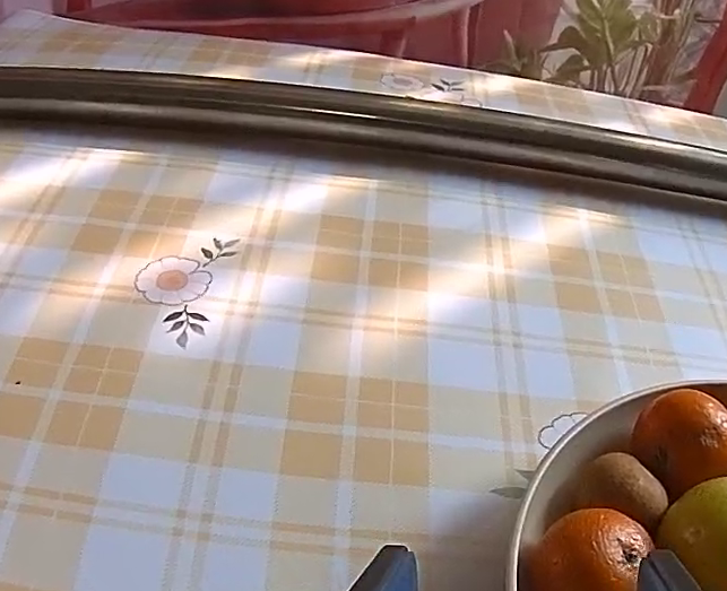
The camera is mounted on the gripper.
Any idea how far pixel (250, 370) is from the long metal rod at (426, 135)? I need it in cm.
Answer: The 3D distance between pixel (250, 370) and the long metal rod at (426, 135) comes to 18.2 cm.
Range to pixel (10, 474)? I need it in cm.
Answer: The range from the camera to pixel (10, 474) is 25.7 cm.
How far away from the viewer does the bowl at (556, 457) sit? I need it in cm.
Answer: The bowl at (556, 457) has a depth from the camera of 24.9 cm.
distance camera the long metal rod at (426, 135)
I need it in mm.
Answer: The camera is separated from the long metal rod at (426, 135) by 433 mm.
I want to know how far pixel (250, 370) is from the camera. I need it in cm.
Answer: Seen from the camera, pixel (250, 370) lies at a depth of 30.8 cm.
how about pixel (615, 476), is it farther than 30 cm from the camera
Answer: no
